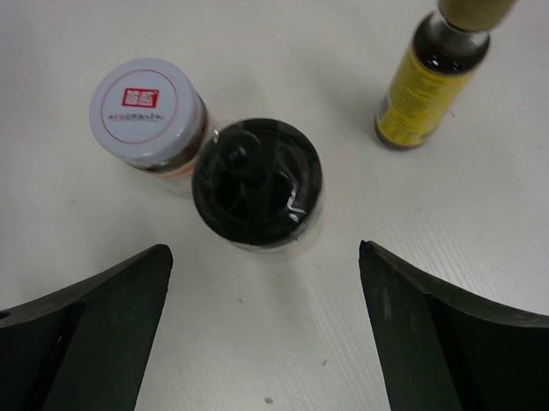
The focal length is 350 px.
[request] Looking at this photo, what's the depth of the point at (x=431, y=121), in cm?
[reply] 21.5
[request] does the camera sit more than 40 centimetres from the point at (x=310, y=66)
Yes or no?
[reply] no
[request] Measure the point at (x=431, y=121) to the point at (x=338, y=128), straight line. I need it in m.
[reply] 0.076
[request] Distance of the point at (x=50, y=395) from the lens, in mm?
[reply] 72
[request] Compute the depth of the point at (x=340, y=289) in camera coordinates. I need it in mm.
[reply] 250
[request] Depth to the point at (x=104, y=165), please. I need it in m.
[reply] 0.291
